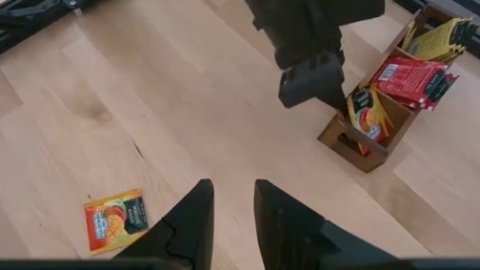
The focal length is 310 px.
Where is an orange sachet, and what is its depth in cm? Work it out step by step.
Location: (113, 221)
Edge pixels: (86, 229), (145, 213)
Size in pixels = √((145 - 86)² + (229 - 213)²) = 61 px
True size ≈ 7.7 cm
Depth = focal length · true size / size in pixels = 310 · 7.7 / 61 = 39.1 cm
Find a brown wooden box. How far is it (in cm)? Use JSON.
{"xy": [383, 114], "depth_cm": 40.6}
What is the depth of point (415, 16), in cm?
42.9
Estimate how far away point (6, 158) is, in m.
0.435
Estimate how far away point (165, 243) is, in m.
0.062
